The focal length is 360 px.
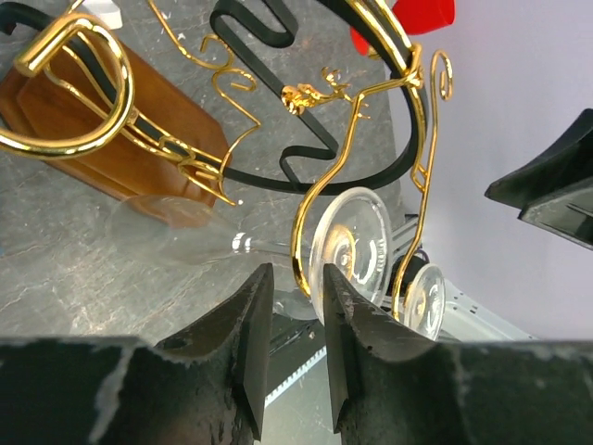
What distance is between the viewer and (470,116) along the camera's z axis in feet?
2.442

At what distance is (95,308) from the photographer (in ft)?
1.094

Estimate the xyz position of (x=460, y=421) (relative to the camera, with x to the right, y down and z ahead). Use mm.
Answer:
(13, 17, 30)

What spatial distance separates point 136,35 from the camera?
1.202 ft

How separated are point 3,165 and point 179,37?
8.86 inches

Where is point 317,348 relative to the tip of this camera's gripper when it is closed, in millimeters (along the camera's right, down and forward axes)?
(26, 181, 423)

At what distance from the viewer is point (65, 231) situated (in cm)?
31.5

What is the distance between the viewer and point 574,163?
30.9 centimetres

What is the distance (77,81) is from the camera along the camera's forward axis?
1.013 feet

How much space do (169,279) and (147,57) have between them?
0.771ft

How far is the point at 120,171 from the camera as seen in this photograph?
1.105 feet

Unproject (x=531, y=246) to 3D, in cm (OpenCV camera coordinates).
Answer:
(47.2, 5.0, 73.8)

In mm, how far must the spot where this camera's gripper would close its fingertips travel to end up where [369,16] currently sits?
115

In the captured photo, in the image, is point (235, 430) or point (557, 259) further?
point (557, 259)

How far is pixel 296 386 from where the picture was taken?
539 mm

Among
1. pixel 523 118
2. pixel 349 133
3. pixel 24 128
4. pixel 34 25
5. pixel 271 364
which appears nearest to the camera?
pixel 349 133

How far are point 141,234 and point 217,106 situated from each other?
0.598 ft

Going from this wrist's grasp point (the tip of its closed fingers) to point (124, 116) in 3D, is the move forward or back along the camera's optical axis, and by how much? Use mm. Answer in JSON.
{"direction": "back", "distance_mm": 54}

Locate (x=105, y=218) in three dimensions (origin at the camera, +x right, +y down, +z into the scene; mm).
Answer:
(-187, -3, 341)

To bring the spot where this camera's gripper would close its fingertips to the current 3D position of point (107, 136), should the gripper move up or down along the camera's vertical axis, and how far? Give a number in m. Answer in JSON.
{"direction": "up", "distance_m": 0.041}

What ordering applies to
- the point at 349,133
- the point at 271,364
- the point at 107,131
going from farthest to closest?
1. the point at 271,364
2. the point at 349,133
3. the point at 107,131

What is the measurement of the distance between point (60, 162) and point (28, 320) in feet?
0.436

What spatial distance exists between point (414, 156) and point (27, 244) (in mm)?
315

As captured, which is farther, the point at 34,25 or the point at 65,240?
the point at 65,240

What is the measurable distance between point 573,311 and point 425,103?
0.742 meters

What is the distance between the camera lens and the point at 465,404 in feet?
0.102

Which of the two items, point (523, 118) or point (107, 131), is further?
point (523, 118)
